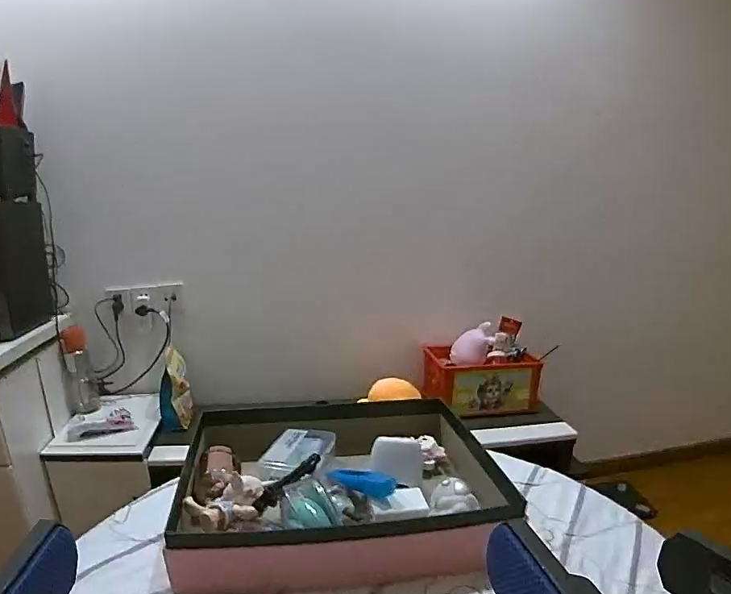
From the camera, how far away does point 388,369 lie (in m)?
1.558

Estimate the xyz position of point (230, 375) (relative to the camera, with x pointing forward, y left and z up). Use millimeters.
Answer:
(1473, 412, -237)

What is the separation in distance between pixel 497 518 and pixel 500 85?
1468 mm

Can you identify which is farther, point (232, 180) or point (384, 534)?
point (232, 180)

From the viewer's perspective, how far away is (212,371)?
1.463 meters

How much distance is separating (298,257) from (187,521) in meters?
1.146

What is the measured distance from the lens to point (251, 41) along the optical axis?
1333 mm

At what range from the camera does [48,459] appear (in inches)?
40.64

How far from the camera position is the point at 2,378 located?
905 millimetres

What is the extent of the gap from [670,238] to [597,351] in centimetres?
55.6

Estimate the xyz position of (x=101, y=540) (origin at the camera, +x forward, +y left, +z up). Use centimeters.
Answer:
(35.3, 22.8, -21.1)

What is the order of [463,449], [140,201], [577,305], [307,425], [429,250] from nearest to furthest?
[463,449], [307,425], [140,201], [429,250], [577,305]

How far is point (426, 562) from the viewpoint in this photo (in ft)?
1.105

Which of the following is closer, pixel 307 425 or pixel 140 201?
pixel 307 425

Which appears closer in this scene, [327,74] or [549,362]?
[327,74]

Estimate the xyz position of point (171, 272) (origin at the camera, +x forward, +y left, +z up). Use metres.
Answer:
(1.396, 0.569, 0.085)

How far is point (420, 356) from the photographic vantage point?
156.9 centimetres

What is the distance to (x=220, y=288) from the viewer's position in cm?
143.0

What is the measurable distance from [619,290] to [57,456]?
188.4 centimetres

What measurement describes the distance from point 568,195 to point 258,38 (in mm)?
1098

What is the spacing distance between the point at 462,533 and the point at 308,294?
1180 millimetres

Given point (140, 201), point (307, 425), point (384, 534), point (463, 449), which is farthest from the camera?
point (140, 201)

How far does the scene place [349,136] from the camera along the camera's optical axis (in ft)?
4.685
